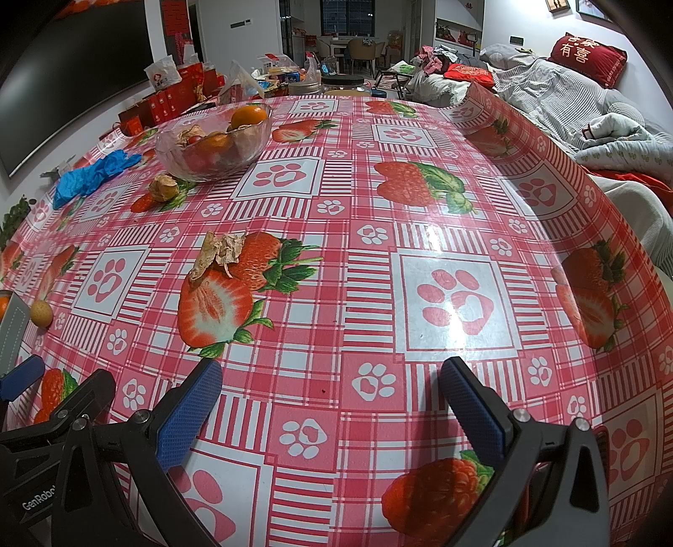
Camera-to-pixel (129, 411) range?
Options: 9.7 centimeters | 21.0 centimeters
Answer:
9.7 centimeters
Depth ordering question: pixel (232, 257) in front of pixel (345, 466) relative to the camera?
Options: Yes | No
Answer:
No
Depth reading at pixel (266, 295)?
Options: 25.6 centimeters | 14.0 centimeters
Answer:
14.0 centimeters
